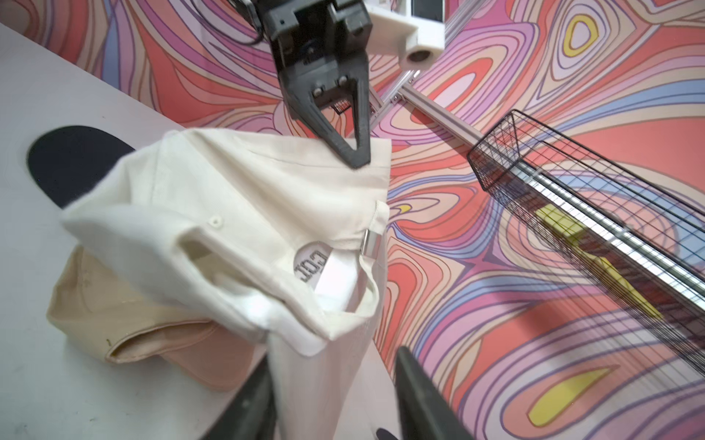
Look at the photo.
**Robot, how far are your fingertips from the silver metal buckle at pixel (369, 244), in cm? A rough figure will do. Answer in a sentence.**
Measured at the fingertips, my distance to the silver metal buckle at pixel (369, 244) is 11 centimeters.

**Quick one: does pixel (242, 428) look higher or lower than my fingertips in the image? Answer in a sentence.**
Pixel (242, 428) is lower in the image.

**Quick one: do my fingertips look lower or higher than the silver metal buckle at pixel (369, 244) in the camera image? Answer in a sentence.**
In the camera image, the fingertips appear lower than the silver metal buckle at pixel (369, 244).

